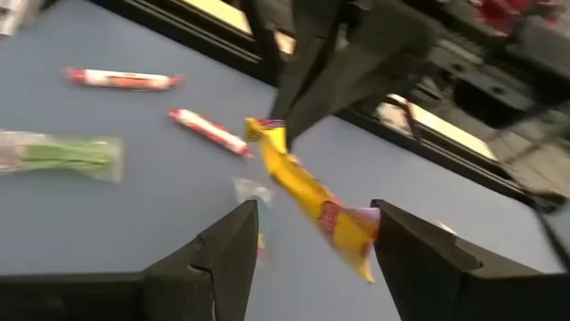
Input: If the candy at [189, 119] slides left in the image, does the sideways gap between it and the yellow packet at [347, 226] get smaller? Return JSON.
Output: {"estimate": "no"}
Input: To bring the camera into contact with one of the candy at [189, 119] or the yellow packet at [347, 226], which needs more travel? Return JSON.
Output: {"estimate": "the candy"}
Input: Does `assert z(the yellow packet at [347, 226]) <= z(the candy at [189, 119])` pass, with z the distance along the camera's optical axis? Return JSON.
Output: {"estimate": "yes"}
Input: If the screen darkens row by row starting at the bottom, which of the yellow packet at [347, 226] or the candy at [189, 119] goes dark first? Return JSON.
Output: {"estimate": "the yellow packet"}
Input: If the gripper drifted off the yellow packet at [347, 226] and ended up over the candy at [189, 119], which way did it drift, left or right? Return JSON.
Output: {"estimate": "left"}
